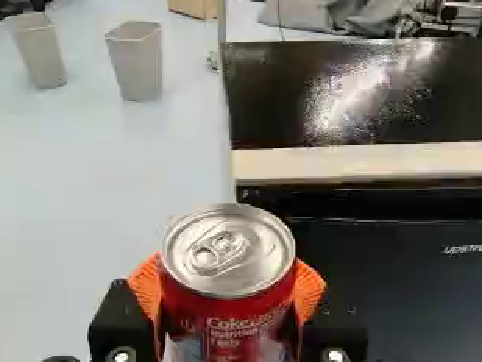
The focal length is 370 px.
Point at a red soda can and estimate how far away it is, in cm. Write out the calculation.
Position in the image: (219, 340)
Opposite edges: (169, 317), (283, 317)
Size in the image = 283 − 169 = 114 px
True size ≈ 4.9 cm
Depth = focal length × true size / size in the image = 370 × 4.9 / 114 = 15.9 cm
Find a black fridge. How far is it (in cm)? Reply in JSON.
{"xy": [471, 270], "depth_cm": 38.3}
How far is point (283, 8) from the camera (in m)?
3.431
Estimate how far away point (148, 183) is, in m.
1.615
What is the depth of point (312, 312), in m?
0.148
